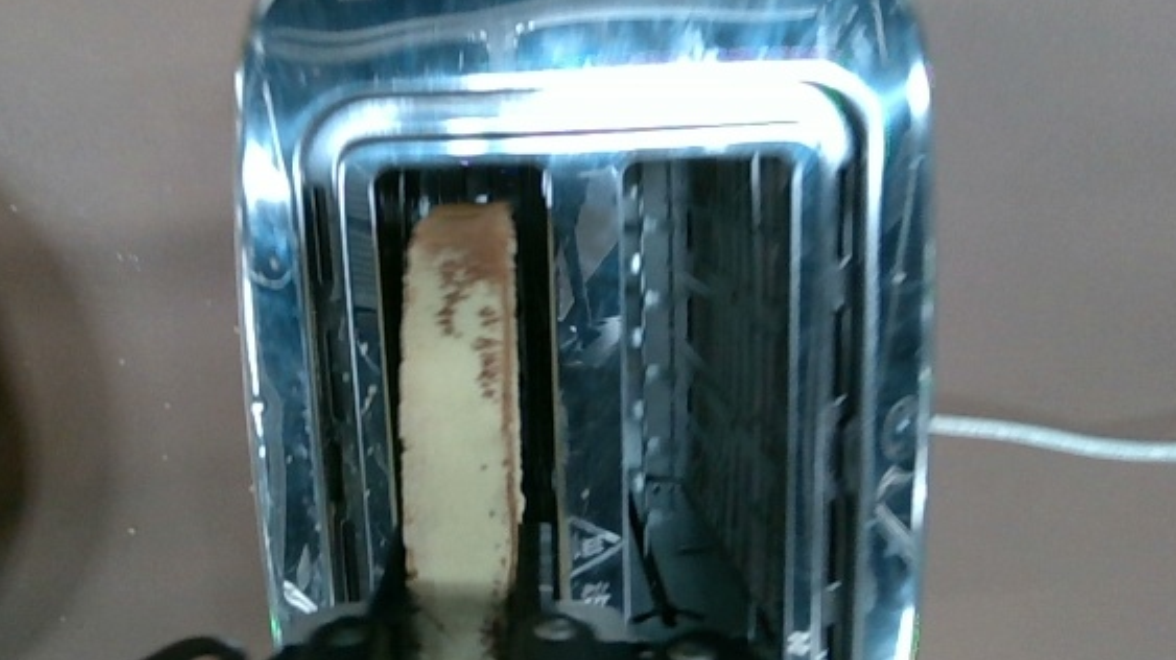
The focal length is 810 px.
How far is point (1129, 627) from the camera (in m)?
0.382
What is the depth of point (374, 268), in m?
0.174
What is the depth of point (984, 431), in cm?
36.6
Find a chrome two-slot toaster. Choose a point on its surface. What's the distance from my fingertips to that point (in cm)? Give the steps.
Where the fingertips would meet: at (469, 569), depth ~ 16.4 cm
Chrome two-slot toaster: at (677, 72), depth ~ 16.3 cm
Forward = object depth - fingertip depth = 16.3 - 16.4 = -0.1 cm
Right of the fingertips ~ 4.2 cm
Down from the fingertips ~ -10.1 cm
Straight-line distance = sqrt(forward**2 + right**2 + down**2) = sqrt((-0.1)**2 + 4.2**2 + (-10.1)**2) = 10.9 cm
